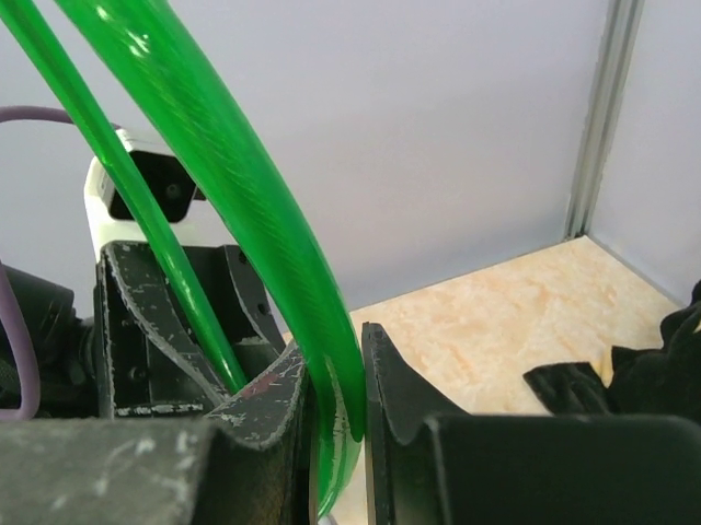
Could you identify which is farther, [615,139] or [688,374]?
[615,139]

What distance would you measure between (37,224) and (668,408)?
2.296 feet

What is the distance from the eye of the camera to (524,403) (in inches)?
22.26

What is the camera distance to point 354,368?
0.10 meters

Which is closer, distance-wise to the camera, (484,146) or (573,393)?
(573,393)

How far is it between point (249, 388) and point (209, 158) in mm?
45

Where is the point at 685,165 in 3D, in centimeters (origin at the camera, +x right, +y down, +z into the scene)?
(45.1, -13.1, 62.2)

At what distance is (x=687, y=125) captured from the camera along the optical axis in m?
0.60

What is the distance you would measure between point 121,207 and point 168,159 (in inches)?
1.30

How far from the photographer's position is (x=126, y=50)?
2.62 inches

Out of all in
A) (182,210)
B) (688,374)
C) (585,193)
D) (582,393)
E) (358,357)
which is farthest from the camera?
(585,193)

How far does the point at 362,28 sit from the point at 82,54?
295 mm

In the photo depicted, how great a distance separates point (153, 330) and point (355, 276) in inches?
22.18

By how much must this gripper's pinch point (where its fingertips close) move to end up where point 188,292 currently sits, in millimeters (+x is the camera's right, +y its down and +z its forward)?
(-66, -9, 46)

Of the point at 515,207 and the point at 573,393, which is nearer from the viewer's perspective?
the point at 573,393

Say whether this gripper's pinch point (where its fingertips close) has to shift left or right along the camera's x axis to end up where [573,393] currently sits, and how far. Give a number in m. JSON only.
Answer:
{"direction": "right", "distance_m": 0.264}

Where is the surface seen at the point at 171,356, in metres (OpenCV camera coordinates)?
(-0.074, 0.039, 0.198)

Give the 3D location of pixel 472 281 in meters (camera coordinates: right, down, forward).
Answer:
(0.194, 0.030, 0.745)

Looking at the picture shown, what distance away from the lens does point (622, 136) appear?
0.70 m

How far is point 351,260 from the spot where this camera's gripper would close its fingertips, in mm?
589

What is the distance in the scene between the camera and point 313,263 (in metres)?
0.09

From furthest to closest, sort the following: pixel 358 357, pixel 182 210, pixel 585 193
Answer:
pixel 585 193 → pixel 182 210 → pixel 358 357

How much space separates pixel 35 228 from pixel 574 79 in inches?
29.06

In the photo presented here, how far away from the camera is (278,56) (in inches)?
21.05

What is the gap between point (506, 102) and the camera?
0.67 m

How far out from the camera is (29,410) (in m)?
0.23

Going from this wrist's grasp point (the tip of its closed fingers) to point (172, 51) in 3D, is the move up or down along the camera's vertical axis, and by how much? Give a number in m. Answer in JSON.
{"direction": "up", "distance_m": 0.052}
